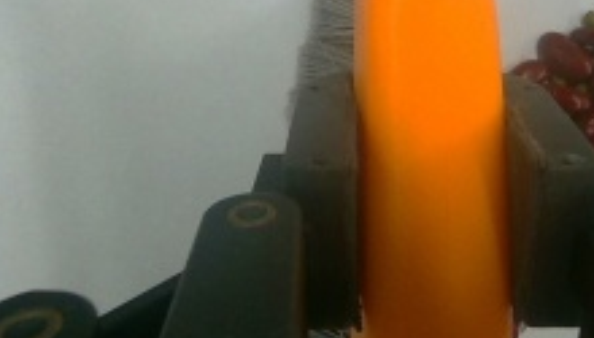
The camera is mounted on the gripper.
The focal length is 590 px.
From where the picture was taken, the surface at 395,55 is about 8.4 centimetres away.
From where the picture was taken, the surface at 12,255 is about 15.7 centimetres away.
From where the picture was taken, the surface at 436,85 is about 8.3 centimetres away.
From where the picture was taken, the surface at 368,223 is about 8.6 centimetres away.
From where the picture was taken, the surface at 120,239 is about 15.5 centimetres away.
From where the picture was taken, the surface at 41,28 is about 16.1 centimetres away.
